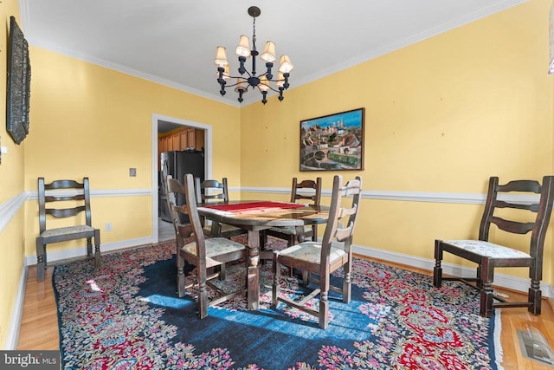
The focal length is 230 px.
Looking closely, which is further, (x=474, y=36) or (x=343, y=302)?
(x=474, y=36)

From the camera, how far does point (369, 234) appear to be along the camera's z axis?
2.93 meters

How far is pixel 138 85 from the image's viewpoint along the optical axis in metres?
3.37

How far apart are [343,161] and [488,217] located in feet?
5.19

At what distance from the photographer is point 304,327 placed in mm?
1499

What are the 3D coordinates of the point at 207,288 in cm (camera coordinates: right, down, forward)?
(-60, 90, 200)

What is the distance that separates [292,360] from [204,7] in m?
2.77

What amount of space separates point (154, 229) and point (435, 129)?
389 centimetres

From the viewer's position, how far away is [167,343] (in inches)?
53.2

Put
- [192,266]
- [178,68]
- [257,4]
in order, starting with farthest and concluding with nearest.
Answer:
[178,68] → [192,266] → [257,4]

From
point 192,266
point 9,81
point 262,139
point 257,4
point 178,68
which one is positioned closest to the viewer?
point 9,81

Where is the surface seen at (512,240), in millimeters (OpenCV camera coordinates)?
(2079, 488, 2043)

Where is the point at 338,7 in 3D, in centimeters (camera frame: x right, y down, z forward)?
(56, -161, 210)

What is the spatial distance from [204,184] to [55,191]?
1.75 meters

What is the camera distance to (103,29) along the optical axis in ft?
7.86

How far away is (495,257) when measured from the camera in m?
1.59

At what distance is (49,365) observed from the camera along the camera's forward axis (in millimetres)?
1126

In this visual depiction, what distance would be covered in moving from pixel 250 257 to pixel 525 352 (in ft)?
5.52

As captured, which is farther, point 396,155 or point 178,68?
point 178,68

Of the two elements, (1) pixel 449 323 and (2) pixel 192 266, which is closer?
(1) pixel 449 323

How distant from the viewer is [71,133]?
9.34 feet

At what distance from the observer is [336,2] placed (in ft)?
6.71

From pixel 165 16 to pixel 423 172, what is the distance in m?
3.04
